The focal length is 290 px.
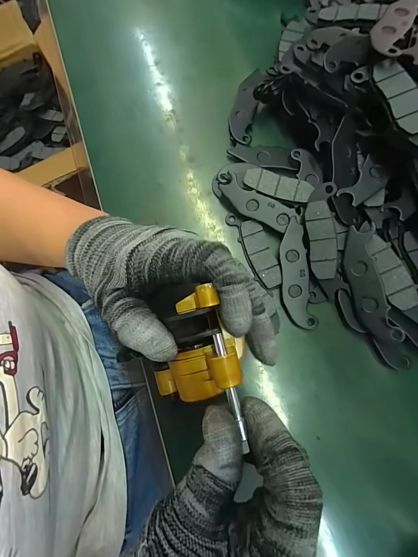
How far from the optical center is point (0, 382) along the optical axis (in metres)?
0.149

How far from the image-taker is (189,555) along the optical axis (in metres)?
0.129

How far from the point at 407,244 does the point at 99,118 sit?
1.163 feet

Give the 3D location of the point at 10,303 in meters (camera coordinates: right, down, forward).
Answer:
(-0.114, 0.014, 0.170)

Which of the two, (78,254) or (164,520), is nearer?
(164,520)

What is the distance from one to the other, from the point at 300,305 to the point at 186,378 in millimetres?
148

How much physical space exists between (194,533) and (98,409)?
14.9cm

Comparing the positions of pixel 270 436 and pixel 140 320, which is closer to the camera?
pixel 270 436

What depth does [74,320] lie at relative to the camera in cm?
27.8

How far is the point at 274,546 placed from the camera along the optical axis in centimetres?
11.5

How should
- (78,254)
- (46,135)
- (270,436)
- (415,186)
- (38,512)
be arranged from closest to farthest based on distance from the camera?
(270,436), (38,512), (78,254), (415,186), (46,135)

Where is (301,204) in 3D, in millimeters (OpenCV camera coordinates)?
(93, -74, 285)

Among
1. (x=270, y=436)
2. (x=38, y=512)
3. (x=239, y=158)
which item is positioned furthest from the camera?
(x=239, y=158)

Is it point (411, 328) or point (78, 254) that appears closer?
point (78, 254)

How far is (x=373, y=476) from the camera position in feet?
2.094

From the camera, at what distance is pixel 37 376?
0.581 ft

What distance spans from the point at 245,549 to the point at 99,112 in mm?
404

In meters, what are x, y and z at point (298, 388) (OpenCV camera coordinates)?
(0.082, 0.099, 0.264)

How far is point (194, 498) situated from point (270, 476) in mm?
39

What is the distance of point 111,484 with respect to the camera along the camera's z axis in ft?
0.820

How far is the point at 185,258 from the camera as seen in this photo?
152 mm

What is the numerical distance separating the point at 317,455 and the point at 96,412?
2.318ft

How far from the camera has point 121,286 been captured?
0.176 m
